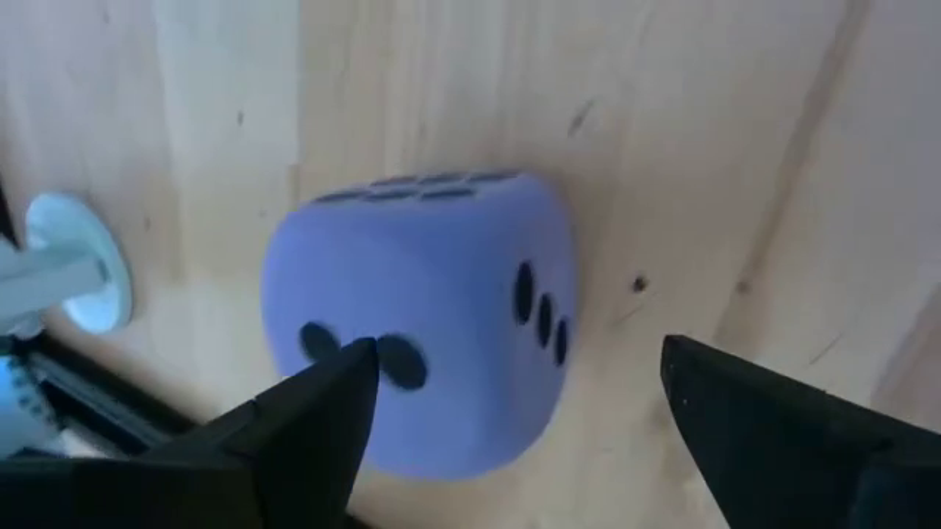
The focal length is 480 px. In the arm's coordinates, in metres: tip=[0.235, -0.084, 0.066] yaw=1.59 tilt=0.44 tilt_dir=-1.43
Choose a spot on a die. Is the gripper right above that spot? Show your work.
Die: pixel (419, 318)
Spot straight below the gripper: (593, 245)
Gap right in the picture ~ -0.028 m
Gap up in the picture ~ 0.002 m
Picture right, in the arm's axes = (cos(yaw), sin(yaw)) = (cos(1.59), sin(1.59)) = (-0.019, 1.000)
Picture up, in the arm's axes = (-sin(yaw), cos(yaw)) = (-1.000, -0.019)
Move = gap right * picture right + gap up * picture up = -0.028 * (-0.019, 1.000) + 0.002 * (-1.000, -0.019) = (-0.001, -0.028) m
Goal = tip + move = (0.235, -0.084) + (-0.001, -0.028) = (0.234, -0.112) m
Length of the move = sqrt((-0.001)**2 + (-0.028)**2) = 0.028 m
Lined up (within 0.02 m)? 0.028 >= 0.02, so no
